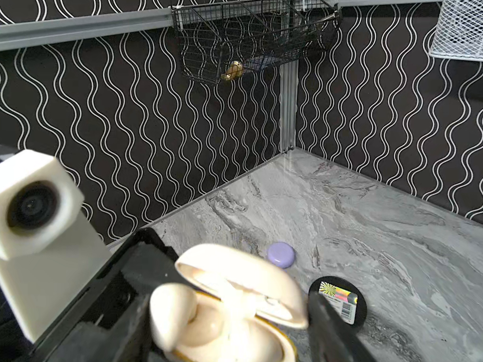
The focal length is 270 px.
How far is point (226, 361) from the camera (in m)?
0.09
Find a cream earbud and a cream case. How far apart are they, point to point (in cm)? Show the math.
Cream earbud: at (173, 303), depth: about 8.8 cm
Cream case: at (213, 332), depth: about 9.5 cm
Difference across the image: about 1.9 cm
Depth difference = 9.5 - 8.8 = 0.7 cm
Distance = sqrt(difference across the image^2 + depth difference^2) = sqrt(1.9^2 + 0.7^2) = 2.0 cm
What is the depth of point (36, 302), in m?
0.12
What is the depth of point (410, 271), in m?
0.46
